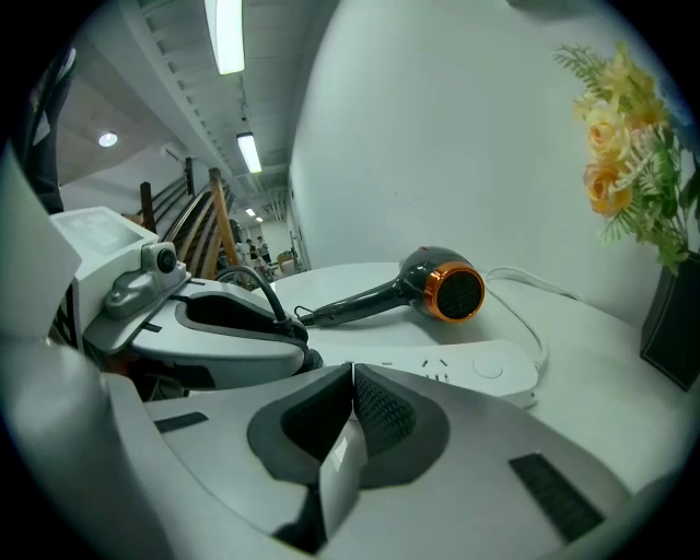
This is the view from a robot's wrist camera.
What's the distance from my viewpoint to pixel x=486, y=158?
Roughly 22.9 centimeters
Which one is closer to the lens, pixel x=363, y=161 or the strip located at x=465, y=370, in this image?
The strip located at x=465, y=370
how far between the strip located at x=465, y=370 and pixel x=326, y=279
Roughly 44.9 centimeters
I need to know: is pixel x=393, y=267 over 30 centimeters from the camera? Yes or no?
Yes
